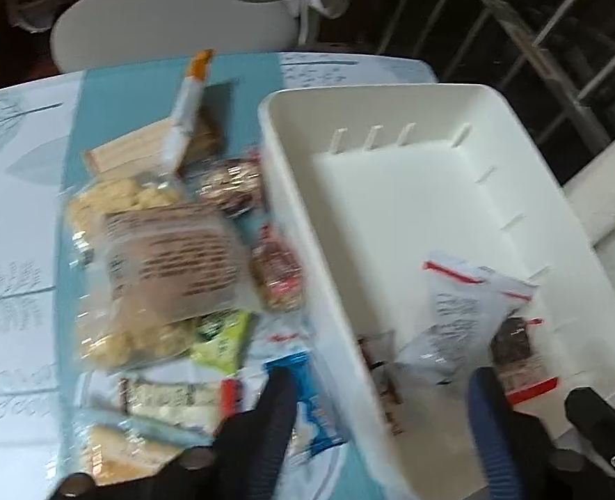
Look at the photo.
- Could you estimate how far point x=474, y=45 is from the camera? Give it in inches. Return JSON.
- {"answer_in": 25.2}
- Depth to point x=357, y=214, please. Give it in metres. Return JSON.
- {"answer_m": 0.389}
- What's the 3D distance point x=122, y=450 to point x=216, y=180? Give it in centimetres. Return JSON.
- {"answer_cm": 21.9}
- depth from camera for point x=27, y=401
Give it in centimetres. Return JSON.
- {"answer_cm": 26.6}
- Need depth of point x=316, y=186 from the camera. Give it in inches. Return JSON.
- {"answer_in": 15.5}
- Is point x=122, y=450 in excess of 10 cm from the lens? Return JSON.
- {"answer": true}
